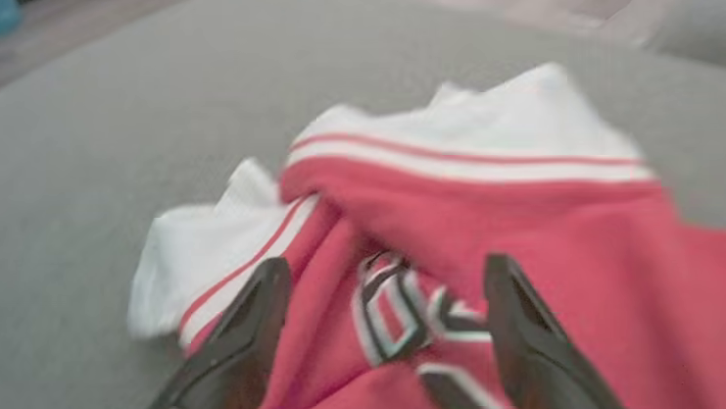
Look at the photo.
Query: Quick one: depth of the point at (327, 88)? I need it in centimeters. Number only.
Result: 32.5
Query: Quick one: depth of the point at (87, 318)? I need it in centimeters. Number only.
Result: 22.8
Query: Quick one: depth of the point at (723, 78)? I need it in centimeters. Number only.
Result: 28.2
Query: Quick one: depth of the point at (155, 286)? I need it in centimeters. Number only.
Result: 19.6
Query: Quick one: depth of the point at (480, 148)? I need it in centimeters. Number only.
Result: 18.7
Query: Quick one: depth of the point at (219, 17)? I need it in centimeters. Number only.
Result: 44.9
